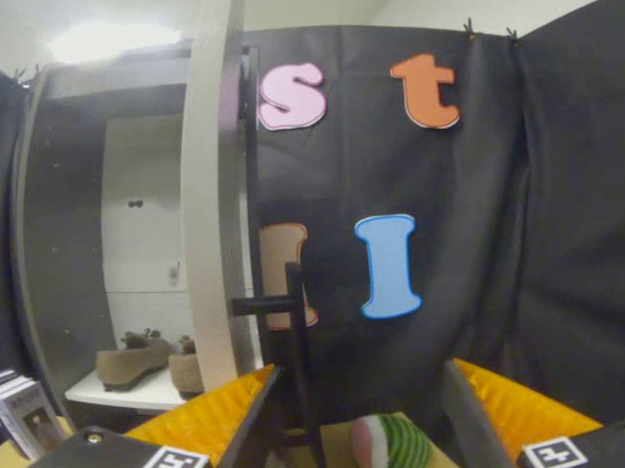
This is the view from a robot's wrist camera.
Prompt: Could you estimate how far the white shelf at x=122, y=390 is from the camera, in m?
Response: approximately 0.475 m

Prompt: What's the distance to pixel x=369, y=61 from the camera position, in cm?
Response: approximately 93.7 cm

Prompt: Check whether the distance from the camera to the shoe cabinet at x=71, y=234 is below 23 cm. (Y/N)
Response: N

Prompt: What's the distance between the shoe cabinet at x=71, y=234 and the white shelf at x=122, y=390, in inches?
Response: approximately 12.8 in

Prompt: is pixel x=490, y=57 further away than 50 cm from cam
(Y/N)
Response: Y

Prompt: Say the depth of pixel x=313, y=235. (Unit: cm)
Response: approximately 96.1 cm

